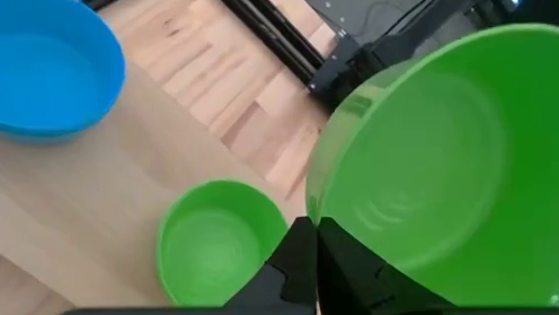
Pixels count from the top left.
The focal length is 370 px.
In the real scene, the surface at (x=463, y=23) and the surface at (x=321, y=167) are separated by 3909 millimetres, point to point.
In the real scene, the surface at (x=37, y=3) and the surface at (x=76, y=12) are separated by 25 millimetres, point to point.
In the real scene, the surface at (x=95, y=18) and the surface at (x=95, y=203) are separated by 148 millimetres, point to point.
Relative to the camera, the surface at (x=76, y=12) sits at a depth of 293 millimetres.
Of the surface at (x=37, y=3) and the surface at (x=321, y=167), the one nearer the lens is the surface at (x=321, y=167).
